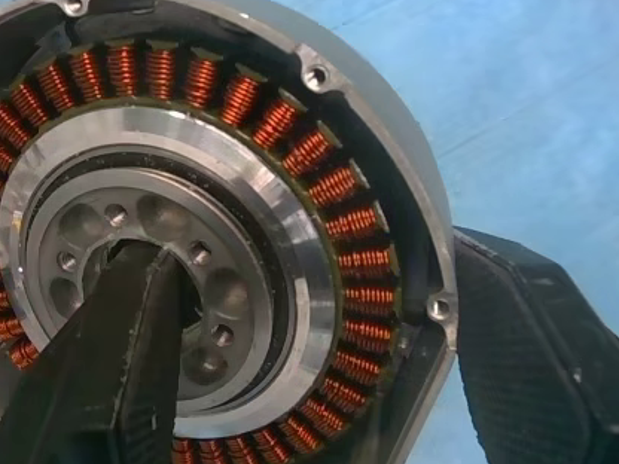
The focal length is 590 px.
please estimate depth for the motor housing located at (183, 255)
A) 1.0 cm
B) 4.3 cm
C) 2.0 cm
D) 8.9 cm
D)
I'm trying to figure out how much farther back pixel (55, 281) is than pixel (143, 402). Any idea?
A) 2.9 cm
B) 1.5 cm
A)
What's the as-the-crow-flies distance from pixel (337, 446) to pixel (531, 261)?
A) 4.6 cm
B) 8.5 cm
A)
Length of the straight line joining the motor housing located at (183, 255) and pixel (558, 198)?
A) 17.0 cm
B) 11.5 cm
C) 25.0 cm
B)
Find the distance between pixel (558, 198) and the camera.
A) 6.7 cm
B) 16.4 cm
C) 10.5 cm
D) 4.3 cm
B)
What's the camera depth reading for pixel (337, 446)?
A) 5.4 cm
B) 10.3 cm
B)
What is the depth value of pixel (531, 261)?
A) 16.3 cm
B) 4.4 cm
C) 8.4 cm
D) 2.3 cm
C)
In this image, is pixel (487, 440) over 5 cm away from the camera?
A) No
B) Yes
B)
